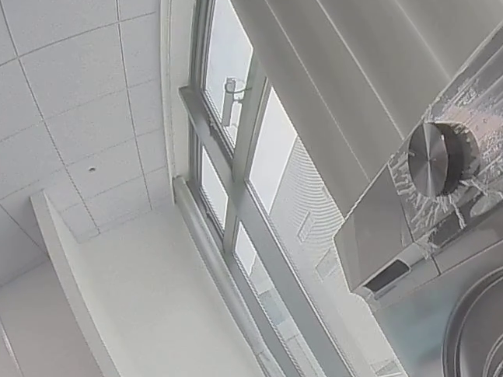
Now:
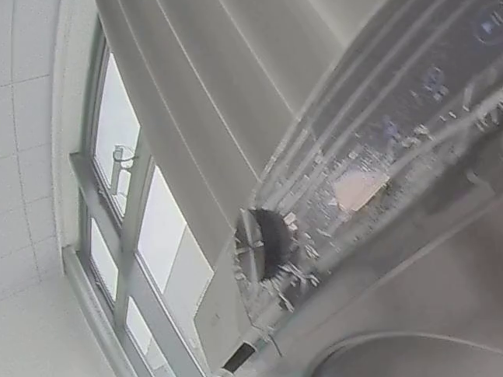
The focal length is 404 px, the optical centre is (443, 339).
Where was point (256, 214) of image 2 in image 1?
[441, 128]
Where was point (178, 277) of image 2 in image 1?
[283, 207]
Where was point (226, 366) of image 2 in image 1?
[369, 284]
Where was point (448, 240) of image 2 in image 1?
out of view
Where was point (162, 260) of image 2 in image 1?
[269, 190]
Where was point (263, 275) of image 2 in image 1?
[441, 190]
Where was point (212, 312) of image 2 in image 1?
[356, 231]
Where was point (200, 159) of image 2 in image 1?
[322, 88]
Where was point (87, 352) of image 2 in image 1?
[197, 276]
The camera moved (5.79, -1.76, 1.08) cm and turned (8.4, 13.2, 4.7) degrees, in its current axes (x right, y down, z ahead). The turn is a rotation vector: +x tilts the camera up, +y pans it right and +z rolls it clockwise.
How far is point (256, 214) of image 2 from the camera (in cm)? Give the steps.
Match in image 1: (441, 128)
Lens distortion: too large to triangulate
Depth ≈ 27.9 cm
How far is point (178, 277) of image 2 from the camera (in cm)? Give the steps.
Match in image 1: (283, 207)
Lens distortion: too large to triangulate
Depth ≈ 210.1 cm
